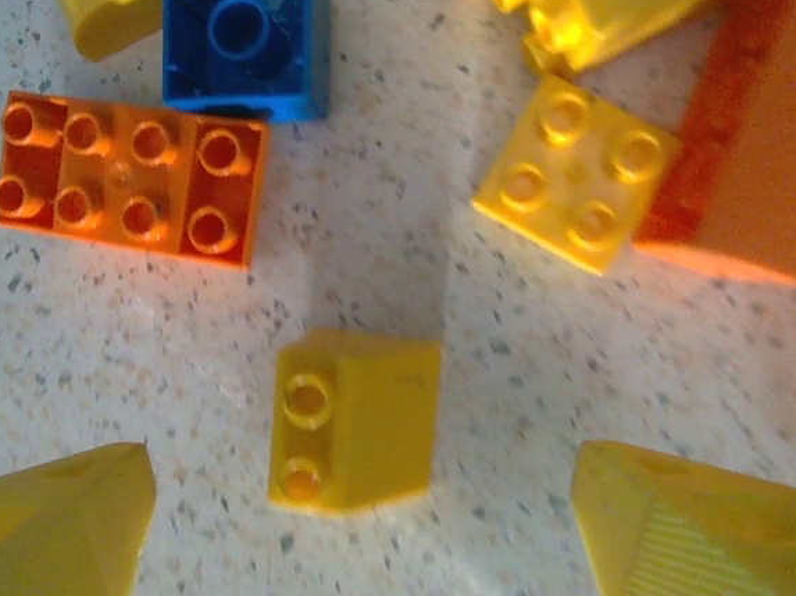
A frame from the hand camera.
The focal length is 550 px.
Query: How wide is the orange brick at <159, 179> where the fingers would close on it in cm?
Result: 3.0 cm
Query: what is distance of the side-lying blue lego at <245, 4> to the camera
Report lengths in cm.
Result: 11.0 cm
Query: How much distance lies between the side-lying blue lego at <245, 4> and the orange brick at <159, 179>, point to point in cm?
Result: 4.1 cm
